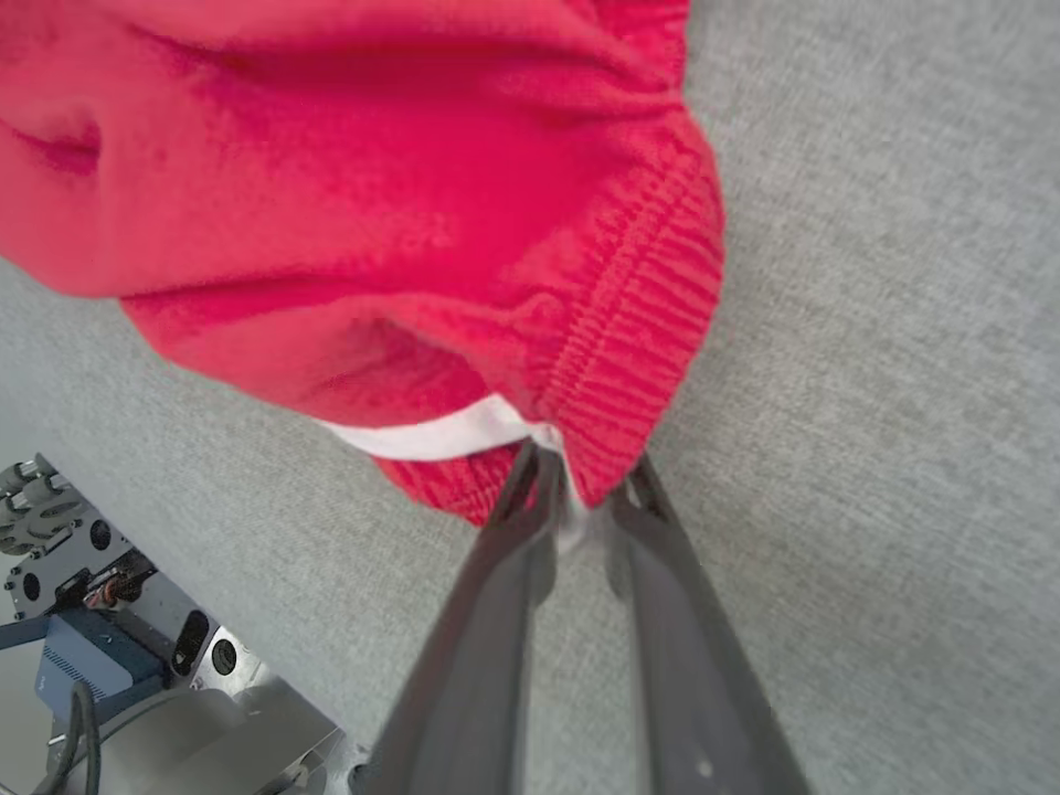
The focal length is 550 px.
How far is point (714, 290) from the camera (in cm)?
9.5
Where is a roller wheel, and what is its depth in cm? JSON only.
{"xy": [29, 510], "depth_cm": 35.5}
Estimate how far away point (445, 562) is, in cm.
12.2
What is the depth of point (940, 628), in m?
0.094
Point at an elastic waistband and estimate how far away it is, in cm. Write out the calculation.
Pixel: (647, 309)
Edges: (593, 292), (704, 335)
Apparent span = sqrt((704 - 593)^2 + (335 - 292)^2) = 119 px
Physical span ≈ 2.1 cm
Distance from the camera = focal length * physical span / apparent span = 550 * 2.1 / 119 = 9.7 cm
